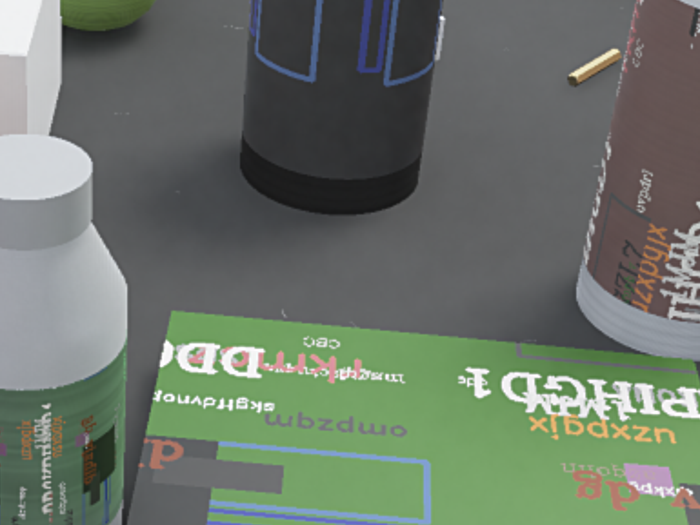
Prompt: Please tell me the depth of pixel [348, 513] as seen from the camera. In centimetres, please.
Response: It's 40.8 centimetres away.

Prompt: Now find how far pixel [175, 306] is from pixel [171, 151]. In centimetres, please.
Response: I get 10.2 centimetres.

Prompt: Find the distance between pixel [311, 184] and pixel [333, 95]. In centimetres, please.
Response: Around 3.6 centimetres.

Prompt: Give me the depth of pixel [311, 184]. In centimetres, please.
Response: Around 56.3 centimetres.

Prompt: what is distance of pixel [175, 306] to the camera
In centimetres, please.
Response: About 51.1 centimetres from the camera.

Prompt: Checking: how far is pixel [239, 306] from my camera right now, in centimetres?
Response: Close to 51.5 centimetres.

